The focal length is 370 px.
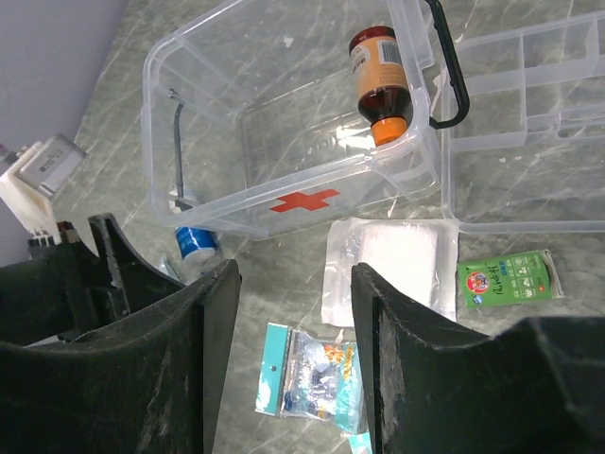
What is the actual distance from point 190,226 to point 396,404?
9.09 inches

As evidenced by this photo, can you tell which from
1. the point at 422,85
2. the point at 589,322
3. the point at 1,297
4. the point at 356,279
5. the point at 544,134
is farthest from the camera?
the point at 544,134

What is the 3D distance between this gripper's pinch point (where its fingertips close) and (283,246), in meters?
0.221

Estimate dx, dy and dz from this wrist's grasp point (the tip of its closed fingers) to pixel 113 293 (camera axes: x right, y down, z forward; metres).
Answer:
(-0.128, 0.030, 0.098)

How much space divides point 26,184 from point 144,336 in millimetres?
229

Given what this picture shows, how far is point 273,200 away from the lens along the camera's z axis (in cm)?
27.9

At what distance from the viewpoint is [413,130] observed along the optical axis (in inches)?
8.07

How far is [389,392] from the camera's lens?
80 millimetres

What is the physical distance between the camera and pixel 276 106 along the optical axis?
0.400 meters

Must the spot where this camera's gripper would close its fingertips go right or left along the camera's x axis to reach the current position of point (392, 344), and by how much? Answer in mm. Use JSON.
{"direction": "right", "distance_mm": 21}

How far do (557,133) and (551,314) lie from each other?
0.441ft

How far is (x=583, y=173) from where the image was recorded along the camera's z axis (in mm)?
267

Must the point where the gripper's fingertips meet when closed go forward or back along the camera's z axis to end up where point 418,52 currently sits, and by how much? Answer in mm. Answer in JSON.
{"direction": "forward", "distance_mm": 63}

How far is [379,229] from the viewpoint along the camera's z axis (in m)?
0.316

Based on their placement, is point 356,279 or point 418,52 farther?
point 418,52

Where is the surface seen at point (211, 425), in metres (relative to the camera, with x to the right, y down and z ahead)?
(-0.028, 0.056, 0.104)

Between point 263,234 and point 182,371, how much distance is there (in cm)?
28.9

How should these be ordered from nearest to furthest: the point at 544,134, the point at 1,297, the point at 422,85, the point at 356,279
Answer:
1. the point at 356,279
2. the point at 422,85
3. the point at 1,297
4. the point at 544,134

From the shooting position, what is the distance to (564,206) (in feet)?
0.881

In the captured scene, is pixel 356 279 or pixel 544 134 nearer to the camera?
pixel 356 279

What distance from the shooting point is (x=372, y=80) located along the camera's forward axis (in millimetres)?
304

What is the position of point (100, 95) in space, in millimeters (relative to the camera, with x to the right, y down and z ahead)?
(-313, -193, 551)

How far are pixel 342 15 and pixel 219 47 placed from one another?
0.456 ft

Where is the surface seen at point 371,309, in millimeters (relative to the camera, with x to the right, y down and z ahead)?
(17, 23, 101)

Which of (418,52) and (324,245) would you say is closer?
(418,52)

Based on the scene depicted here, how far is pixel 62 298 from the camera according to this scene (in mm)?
248

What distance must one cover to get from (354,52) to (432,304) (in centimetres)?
22.0
